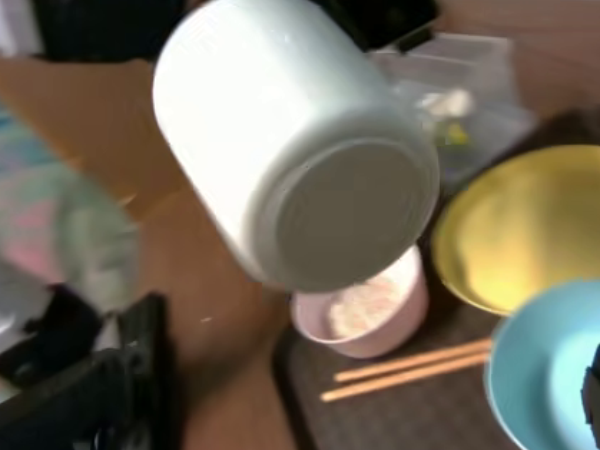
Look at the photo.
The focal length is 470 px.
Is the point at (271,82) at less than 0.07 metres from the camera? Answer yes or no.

No

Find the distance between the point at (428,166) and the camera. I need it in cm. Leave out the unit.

12.5

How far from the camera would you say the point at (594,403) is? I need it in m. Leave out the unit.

0.088

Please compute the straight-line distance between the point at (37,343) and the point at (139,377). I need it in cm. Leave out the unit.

14.2

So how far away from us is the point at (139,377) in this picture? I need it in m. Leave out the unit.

0.532

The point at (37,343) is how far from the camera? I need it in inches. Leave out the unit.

16.4

